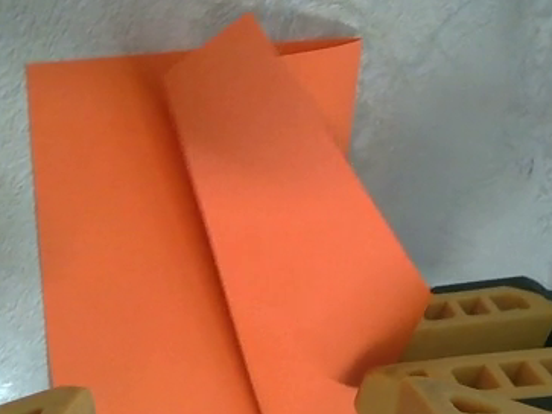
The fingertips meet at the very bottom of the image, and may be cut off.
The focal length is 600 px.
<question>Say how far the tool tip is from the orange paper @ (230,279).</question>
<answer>Around 54 mm.</answer>
